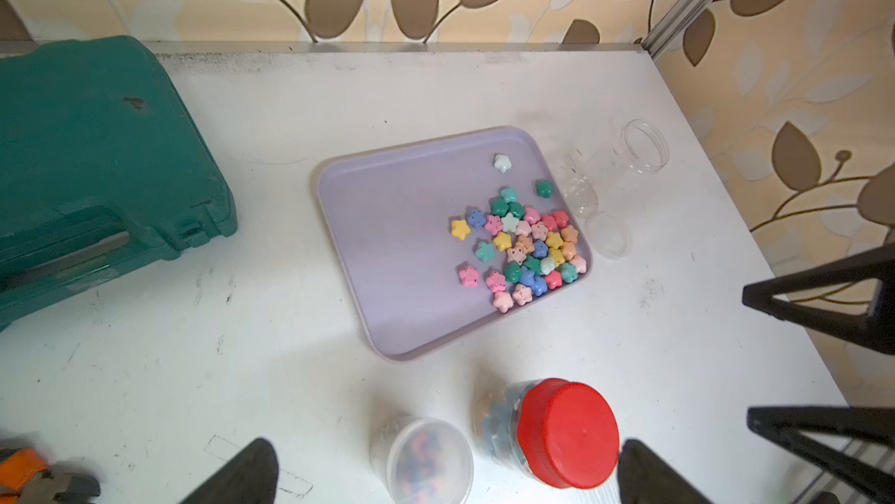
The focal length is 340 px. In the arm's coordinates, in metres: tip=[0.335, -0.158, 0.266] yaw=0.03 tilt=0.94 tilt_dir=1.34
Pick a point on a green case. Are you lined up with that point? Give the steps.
Green case: pixel (66, 144)
Where the gripper would land, going straight down: (358, 439)
Offset right in the image ~ -0.248 m
Offset up in the image ~ 0.197 m
Image right, in the arm's axes = (cos(yaw), sin(yaw)) = (cos(0.03), sin(0.03)) = (1.000, 0.030)
Image up, in the arm's axes = (-sin(yaw), cos(yaw)) = (-0.030, 1.000)
Move = offset right * image right + offset up * image up = -0.248 * (1.000, 0.030) + 0.197 * (-0.030, 1.000) = (-0.254, 0.190) m
New position = tip + move = (0.335, -0.158) + (-0.254, 0.190) = (0.081, 0.032) m
Length of the move = sqrt((-0.254)**2 + 0.190**2) = 0.317 m
Lined up (within 0.02 m)? 0.317 >= 0.02, so no
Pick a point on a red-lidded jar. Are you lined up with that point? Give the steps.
Red-lidded jar: pixel (564, 435)
Where the gripper would land, going straight down: (358, 439)
Offset right in the image ~ 0.125 m
Offset up in the image ~ 0.003 m
Image right, in the arm's axes = (cos(yaw), sin(yaw)) = (cos(0.03), sin(0.03)) = (1.000, 0.030)
Image up, in the arm's axes = (-sin(yaw), cos(yaw)) = (-0.030, 1.000)
Move = offset right * image right + offset up * image up = 0.125 * (1.000, 0.030) + 0.003 * (-0.030, 1.000) = (0.125, 0.007) m
New position = tip + move = (0.335, -0.158) + (0.125, 0.007) = (0.460, -0.151) m
Length of the move = sqrt(0.125**2 + 0.007**2) = 0.125 m
Lined up (within 0.02 m)? 0.125 >= 0.02, so no
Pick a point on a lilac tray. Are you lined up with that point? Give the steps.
Lilac tray: pixel (383, 223)
Where the gripper would land, going straight down: (358, 439)
Offset right in the image ~ 0.005 m
Offset up in the image ~ 0.204 m
Image right, in the arm's axes = (cos(yaw), sin(yaw)) = (cos(0.03), sin(0.03)) = (1.000, 0.030)
Image up, in the arm's axes = (-sin(yaw), cos(yaw)) = (-0.030, 1.000)
Move = offset right * image right + offset up * image up = 0.005 * (1.000, 0.030) + 0.204 * (-0.030, 1.000) = (-0.001, 0.204) m
New position = tip + move = (0.335, -0.158) + (-0.001, 0.204) = (0.334, 0.046) m
Length of the move = sqrt((-0.001)**2 + 0.204**2) = 0.204 m
Lined up (within 0.02 m)? 0.204 >= 0.02, so no
